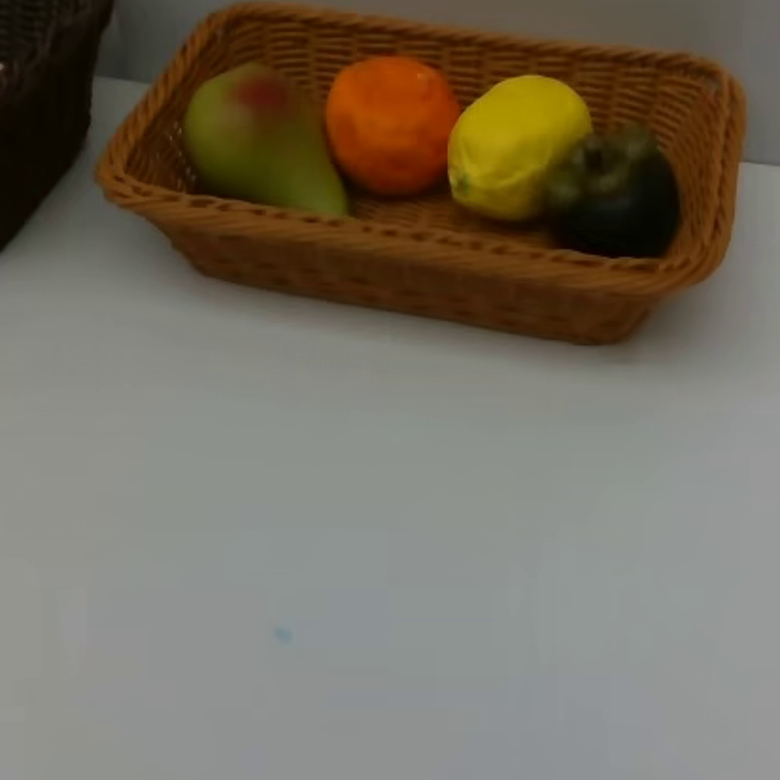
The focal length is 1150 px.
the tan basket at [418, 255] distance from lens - 50.2 centimeters
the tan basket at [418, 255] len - 29.7 centimeters
